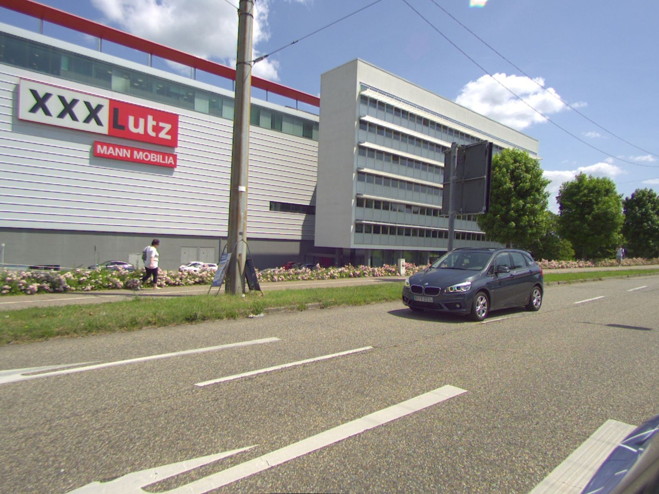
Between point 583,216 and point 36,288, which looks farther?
point 583,216

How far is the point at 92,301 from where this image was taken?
9074 mm

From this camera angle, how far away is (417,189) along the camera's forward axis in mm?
64432

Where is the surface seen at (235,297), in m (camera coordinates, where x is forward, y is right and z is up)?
(9.68, -2.25, -1.18)

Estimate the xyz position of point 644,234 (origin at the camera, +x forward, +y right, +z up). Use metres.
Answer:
(42.63, 31.10, 1.26)

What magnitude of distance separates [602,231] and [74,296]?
38322mm

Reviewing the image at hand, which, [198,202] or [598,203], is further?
[198,202]

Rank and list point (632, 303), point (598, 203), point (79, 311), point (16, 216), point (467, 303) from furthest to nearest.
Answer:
point (16, 216) > point (598, 203) > point (632, 303) > point (467, 303) > point (79, 311)

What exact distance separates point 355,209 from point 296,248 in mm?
18086

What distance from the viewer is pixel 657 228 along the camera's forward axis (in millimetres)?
42736

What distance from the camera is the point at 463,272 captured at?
365 inches

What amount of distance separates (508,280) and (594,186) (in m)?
32.3

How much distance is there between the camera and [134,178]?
5168 cm

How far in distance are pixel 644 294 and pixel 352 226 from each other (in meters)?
41.6

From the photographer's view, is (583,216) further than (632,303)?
Yes

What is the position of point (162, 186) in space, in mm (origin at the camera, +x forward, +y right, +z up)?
(54197, -22685, 7972)

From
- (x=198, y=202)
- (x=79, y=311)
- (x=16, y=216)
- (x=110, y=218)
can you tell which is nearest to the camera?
(x=79, y=311)

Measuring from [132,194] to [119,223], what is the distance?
156 inches

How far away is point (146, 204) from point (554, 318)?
52832 millimetres

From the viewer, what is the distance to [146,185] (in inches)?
2072

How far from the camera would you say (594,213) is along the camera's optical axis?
35.1m

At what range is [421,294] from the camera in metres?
9.35

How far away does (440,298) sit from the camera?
9043 millimetres
